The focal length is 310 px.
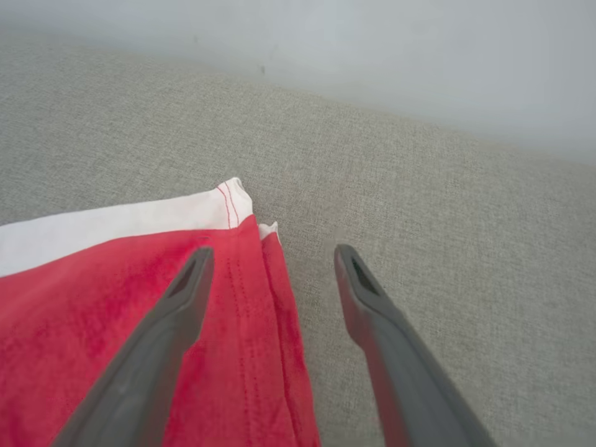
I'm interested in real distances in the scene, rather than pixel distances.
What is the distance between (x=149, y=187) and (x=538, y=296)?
24.7cm

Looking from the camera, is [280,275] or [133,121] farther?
[133,121]

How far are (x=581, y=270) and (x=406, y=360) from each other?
0.635 feet

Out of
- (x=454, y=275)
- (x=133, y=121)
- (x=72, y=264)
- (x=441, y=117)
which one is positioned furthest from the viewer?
(x=441, y=117)

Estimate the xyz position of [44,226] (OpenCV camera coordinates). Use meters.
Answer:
(-0.151, 0.002, 0.173)

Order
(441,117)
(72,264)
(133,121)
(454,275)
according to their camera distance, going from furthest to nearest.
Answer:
(441,117)
(133,121)
(454,275)
(72,264)

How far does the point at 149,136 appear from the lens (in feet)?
0.729

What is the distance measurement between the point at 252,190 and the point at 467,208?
5.63 inches

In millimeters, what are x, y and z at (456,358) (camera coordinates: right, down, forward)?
(82, 70, 153)

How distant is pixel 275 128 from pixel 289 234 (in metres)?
0.096

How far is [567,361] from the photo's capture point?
0.156m

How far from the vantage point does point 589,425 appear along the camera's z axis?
141mm

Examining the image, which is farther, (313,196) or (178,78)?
(178,78)

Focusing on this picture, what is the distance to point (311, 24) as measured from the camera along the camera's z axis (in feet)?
1.140

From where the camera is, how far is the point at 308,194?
0.668ft

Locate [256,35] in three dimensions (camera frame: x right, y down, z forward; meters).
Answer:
(-0.049, -0.222, 0.373)

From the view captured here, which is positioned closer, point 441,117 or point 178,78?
point 178,78

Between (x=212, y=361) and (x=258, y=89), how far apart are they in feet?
0.722

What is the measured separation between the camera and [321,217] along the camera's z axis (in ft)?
0.637

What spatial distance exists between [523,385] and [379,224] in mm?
113

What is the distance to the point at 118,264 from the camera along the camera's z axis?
0.151 meters

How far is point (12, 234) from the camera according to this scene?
0.167m

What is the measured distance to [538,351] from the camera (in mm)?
158
